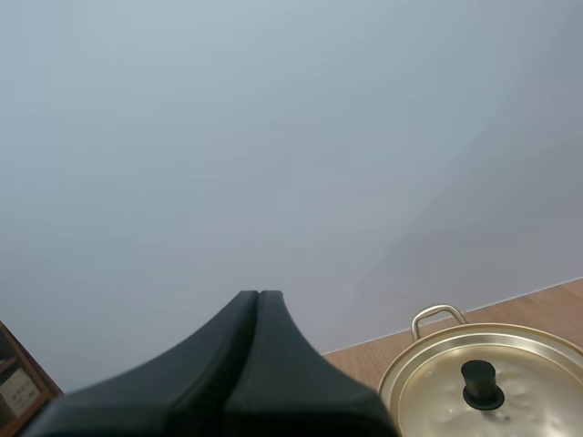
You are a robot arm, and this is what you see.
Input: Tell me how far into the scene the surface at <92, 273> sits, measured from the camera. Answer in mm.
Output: approx. 466 mm
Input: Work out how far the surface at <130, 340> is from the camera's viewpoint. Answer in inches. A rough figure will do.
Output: approx. 20 in
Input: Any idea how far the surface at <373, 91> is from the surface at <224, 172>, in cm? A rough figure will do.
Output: approx. 19 cm
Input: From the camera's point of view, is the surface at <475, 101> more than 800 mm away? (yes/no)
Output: no
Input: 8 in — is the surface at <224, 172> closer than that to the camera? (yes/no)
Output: no
